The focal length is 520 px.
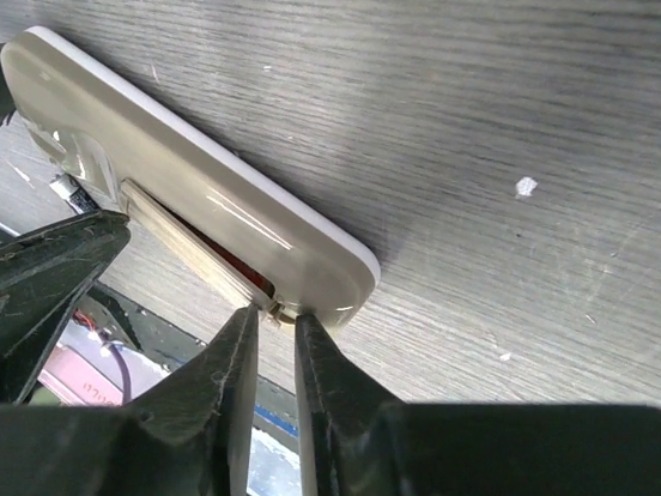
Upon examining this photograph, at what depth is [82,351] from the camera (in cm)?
67.7

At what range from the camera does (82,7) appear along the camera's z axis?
5.52 inches

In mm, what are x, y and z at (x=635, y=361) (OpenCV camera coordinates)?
(69, 26, 122)

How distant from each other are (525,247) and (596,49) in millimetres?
46

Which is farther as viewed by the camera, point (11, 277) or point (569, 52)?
point (11, 277)

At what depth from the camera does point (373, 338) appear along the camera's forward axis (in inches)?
7.28

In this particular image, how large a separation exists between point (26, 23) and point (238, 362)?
0.140 metres

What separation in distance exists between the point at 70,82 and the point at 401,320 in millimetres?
121

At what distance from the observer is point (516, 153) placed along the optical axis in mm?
100

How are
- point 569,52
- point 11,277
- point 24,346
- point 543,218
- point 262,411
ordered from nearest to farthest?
1. point 569,52
2. point 543,218
3. point 11,277
4. point 24,346
5. point 262,411

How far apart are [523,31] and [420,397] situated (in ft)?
0.480

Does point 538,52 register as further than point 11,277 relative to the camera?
No

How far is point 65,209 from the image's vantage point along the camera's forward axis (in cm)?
28.1

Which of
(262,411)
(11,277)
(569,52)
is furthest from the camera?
(262,411)

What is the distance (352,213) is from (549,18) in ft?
0.230

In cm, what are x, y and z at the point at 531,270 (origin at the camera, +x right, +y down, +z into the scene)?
(4.4, 0.5, 11.9)

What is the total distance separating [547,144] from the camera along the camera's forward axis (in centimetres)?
9.5

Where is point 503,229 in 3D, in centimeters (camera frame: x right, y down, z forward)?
(3.7, -0.4, 11.5)

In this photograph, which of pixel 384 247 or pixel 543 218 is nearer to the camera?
pixel 543 218

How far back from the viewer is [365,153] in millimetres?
121

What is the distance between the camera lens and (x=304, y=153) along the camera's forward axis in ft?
0.437

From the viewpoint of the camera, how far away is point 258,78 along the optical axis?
123 mm

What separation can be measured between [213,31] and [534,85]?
0.072 meters
